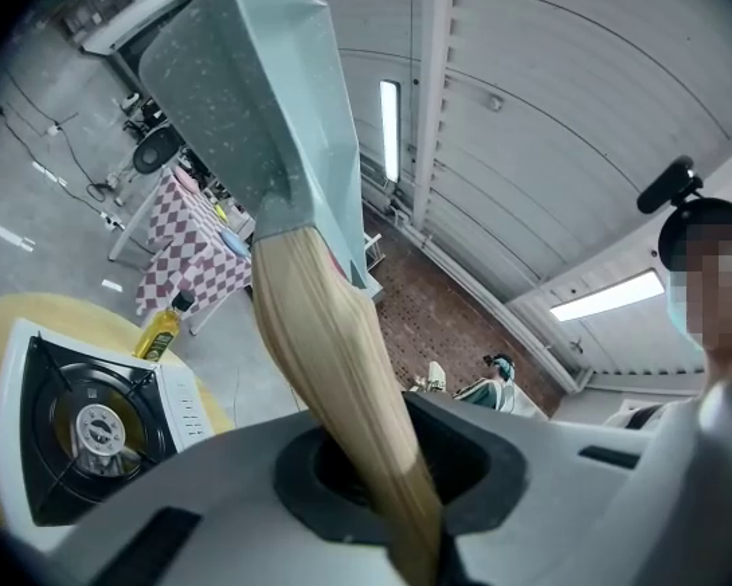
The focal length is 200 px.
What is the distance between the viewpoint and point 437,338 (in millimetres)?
2633

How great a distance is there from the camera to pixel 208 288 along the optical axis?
3.548 feet

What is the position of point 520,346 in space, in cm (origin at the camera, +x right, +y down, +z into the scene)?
(216.9, 76.9, 233.4)

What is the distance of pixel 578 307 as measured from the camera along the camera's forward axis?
1.172 metres

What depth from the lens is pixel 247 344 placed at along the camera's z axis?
6.341ft

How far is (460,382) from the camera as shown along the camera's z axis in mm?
2397

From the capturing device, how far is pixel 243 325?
6.970ft

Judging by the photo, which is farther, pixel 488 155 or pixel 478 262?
pixel 478 262

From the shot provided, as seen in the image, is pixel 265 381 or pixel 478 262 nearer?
pixel 265 381

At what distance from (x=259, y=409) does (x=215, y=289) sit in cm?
96.1

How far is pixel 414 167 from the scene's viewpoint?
2.360 meters

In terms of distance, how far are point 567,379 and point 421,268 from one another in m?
2.714

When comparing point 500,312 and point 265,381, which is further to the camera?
point 500,312

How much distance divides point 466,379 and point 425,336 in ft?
2.703

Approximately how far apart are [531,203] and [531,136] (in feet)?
2.048

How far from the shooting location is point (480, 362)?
240.8cm

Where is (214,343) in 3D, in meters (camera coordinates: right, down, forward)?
(-1.287, 0.418, 1.509)

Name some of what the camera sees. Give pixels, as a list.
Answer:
- pan (261,93)
- stove (81,415)
- oil bottle (161,329)
- handle (341,363)
